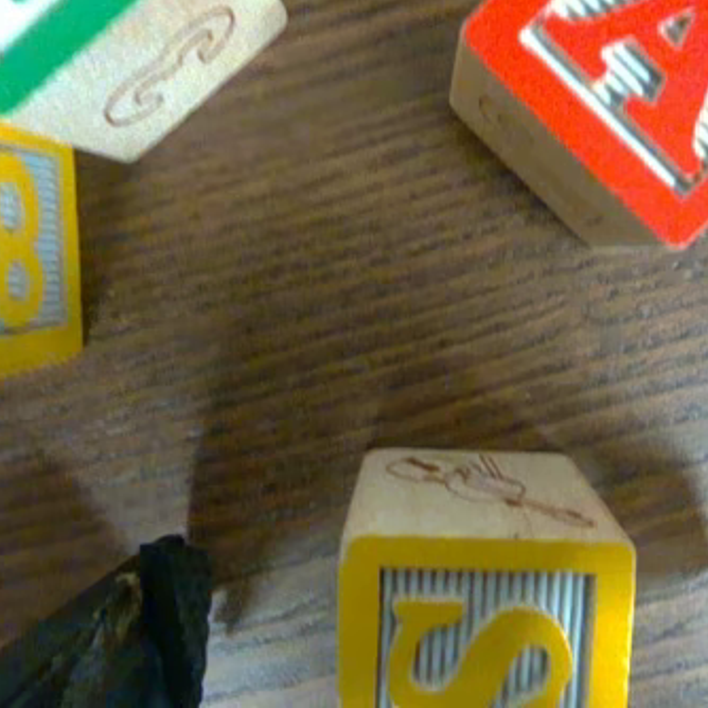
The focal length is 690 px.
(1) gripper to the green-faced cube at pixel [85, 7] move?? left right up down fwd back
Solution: 1.3 inches left, then 2.8 inches up, then 0.0 inches back
